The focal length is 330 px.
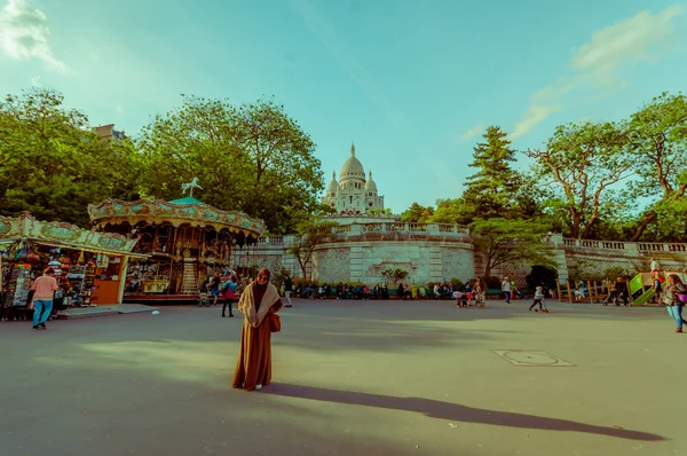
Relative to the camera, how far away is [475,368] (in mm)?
5035

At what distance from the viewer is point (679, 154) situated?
94.2 feet

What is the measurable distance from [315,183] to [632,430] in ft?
102

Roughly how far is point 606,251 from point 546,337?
27269mm

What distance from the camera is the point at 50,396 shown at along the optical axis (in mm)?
3662

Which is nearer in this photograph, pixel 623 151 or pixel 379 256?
pixel 379 256

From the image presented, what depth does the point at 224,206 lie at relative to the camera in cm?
2756

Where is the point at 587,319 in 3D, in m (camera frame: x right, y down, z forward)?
(8.54, 3.18, 11.52)

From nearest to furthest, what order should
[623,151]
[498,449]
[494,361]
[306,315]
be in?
[498,449] < [494,361] < [306,315] < [623,151]

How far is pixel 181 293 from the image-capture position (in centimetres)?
1831

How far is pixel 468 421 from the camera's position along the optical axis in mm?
3162

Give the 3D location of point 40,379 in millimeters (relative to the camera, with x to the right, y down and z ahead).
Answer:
(-3893, 1950, 4242)

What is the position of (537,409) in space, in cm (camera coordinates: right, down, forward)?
(202, 189, 344)

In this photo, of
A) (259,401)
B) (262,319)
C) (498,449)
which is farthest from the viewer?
(262,319)

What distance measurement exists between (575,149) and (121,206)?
36750 millimetres

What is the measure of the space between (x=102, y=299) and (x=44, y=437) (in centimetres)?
1402

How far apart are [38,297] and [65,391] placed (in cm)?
624

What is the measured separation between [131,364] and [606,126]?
38625 mm

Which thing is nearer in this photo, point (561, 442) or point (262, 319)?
point (561, 442)

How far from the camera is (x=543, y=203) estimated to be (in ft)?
108

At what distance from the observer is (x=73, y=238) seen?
1221cm

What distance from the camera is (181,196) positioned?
27891 millimetres

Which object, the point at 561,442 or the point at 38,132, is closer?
the point at 561,442
